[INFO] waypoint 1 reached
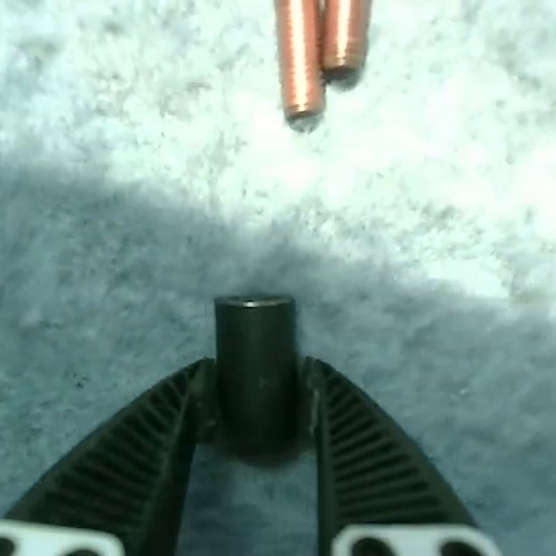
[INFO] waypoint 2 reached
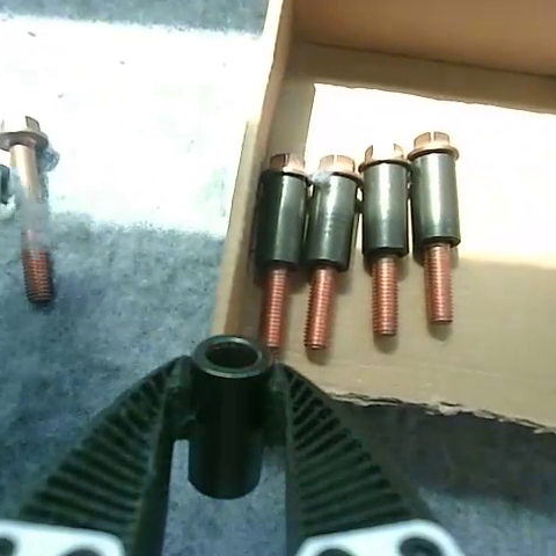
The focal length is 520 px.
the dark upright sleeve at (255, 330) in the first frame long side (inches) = 1.4
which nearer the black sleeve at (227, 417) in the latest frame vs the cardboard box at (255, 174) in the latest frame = black sleeve
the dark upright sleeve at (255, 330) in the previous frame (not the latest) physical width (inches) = 0.7
